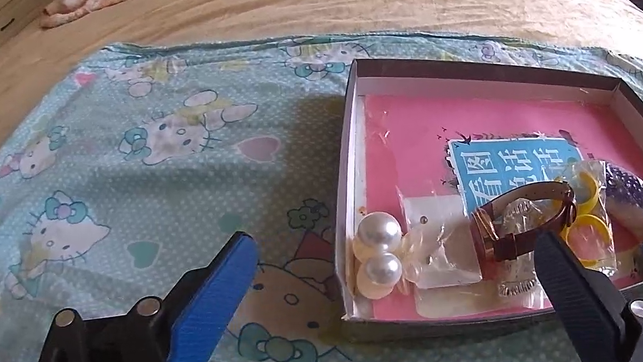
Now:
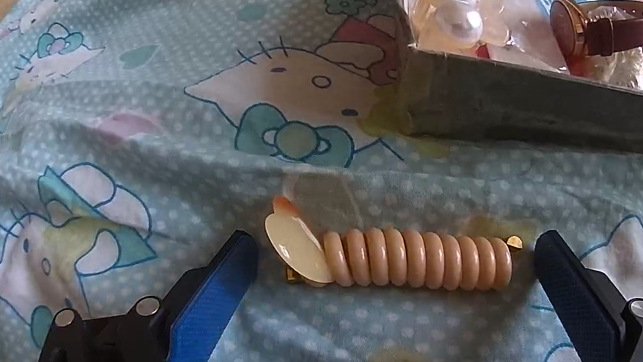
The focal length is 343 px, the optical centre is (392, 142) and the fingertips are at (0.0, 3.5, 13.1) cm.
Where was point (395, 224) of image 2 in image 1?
out of view
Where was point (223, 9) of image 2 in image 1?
[206, 214]
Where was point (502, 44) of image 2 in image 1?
[424, 262]
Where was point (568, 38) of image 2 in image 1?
[481, 247]
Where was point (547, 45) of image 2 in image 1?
[465, 251]
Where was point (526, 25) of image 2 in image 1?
[447, 237]
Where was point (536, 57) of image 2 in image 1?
[452, 268]
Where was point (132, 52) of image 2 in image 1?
[137, 245]
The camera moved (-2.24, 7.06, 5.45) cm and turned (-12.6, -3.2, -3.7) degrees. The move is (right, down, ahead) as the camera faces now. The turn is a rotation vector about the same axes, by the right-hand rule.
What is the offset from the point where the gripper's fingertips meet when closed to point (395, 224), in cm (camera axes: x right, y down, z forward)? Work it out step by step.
Same point in image 1: out of view, so can't triangulate
Depth by eye ≈ 10.4 cm
Right of the camera = (x − centre x) × depth / focal length = (395 − 392) × 10.4 / 343 = 0.1 cm
Down from the camera = (y − centre y) × depth / focal length = (224 − 142) × 10.4 / 343 = 2.5 cm
Offset = (right, down, depth) − fingertips = (0.1, 2.5, 10.4) − (0.0, 3.5, 13.1) = (0.1, -1.0, -2.7) cm
Between the fingers? maybe
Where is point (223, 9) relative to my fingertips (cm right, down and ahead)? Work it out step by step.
Same point in image 1: (206, 214)
Lens distortion: too large to triangulate
Depth by eye ≈ 16.9 cm
Right of the camera ≈ -9.7 cm
Down from the camera ≈ -7.6 cm
Offset = (right, down, depth) − fingertips = (-9.7, -7.6, 16.9) − (0.0, 3.5, 13.1) = (-9.7, -11.1, 3.8) cm
Between the fingers? no
